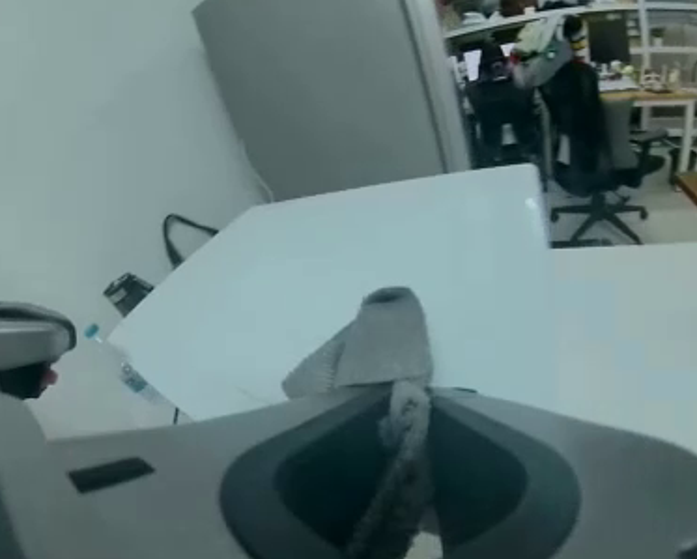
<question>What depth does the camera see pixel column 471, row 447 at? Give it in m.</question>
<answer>0.074 m.</answer>
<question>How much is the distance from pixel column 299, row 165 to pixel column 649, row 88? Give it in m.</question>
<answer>2.511 m.</answer>
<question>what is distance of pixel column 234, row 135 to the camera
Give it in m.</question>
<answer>0.781 m.</answer>
